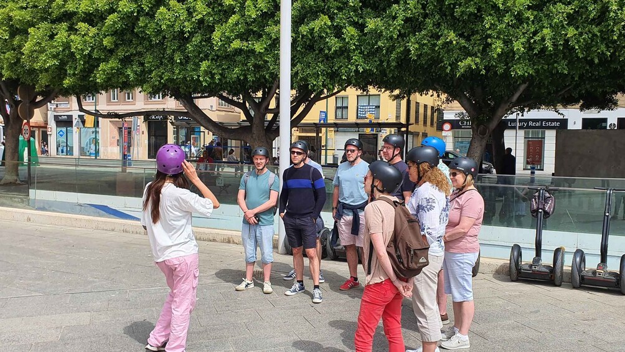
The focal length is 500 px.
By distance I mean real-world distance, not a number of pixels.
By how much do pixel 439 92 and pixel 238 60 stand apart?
760cm

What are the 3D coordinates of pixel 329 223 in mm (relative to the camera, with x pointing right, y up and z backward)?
(353, -987, -10195)

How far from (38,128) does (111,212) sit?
43661mm

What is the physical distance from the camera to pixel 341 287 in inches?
243

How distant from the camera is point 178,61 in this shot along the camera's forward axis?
41.5 ft

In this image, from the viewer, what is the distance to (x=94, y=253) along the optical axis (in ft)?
27.0

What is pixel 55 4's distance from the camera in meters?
13.7

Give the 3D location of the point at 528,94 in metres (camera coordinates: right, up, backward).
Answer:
(5.92, 2.24, -13.58)

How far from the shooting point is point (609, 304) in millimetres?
5715

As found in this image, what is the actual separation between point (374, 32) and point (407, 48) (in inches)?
33.8

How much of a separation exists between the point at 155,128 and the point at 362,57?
35813 millimetres

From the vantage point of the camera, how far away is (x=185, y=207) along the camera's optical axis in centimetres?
388

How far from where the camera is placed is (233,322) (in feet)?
16.2

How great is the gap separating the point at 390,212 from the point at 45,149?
53.5m

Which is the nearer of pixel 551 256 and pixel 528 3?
pixel 551 256

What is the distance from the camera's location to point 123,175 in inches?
501

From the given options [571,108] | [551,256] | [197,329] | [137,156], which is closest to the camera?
[197,329]

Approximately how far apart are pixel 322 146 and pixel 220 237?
98.0 feet

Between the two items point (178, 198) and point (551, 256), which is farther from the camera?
point (551, 256)

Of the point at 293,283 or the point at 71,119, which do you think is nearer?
the point at 293,283

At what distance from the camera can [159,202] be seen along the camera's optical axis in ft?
12.8

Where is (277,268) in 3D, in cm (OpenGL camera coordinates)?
(-52, -136, -730)

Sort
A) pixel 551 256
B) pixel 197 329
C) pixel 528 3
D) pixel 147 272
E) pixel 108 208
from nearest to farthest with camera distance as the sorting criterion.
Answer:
pixel 197 329 < pixel 147 272 < pixel 551 256 < pixel 528 3 < pixel 108 208
